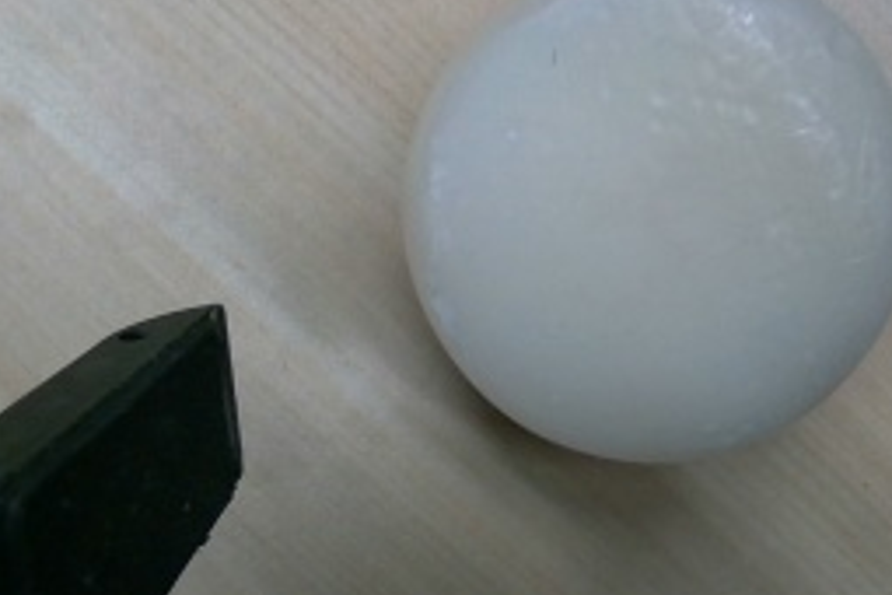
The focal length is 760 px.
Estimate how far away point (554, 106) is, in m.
0.089
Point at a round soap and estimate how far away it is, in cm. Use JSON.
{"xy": [659, 187], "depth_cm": 9.0}
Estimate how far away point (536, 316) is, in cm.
9.2
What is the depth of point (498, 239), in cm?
9.1
